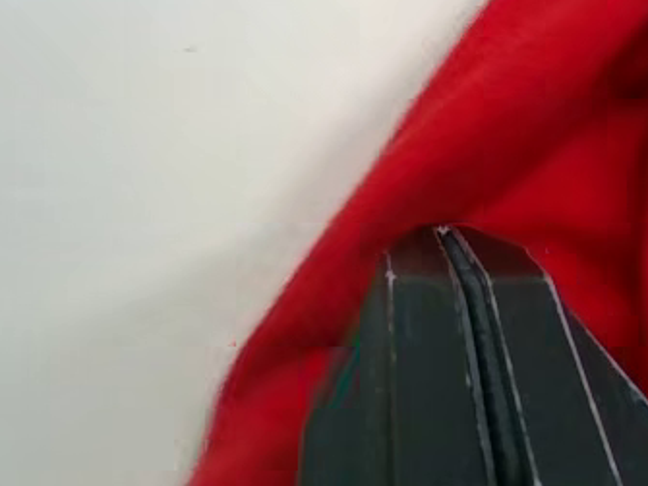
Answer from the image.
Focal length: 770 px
Between the surface at (293, 208) and the surface at (455, 186), what's the distance? [meters] Format: JSON
=> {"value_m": 0.026}
Please report the distance between the lens and the surface at (455, 186). [meters] Format: JSON
=> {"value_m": 0.090}
depth check: the surface at (364, 384) vs the surface at (517, 177), which is farther
Format: JSON
=> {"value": "surface at (517, 177)"}
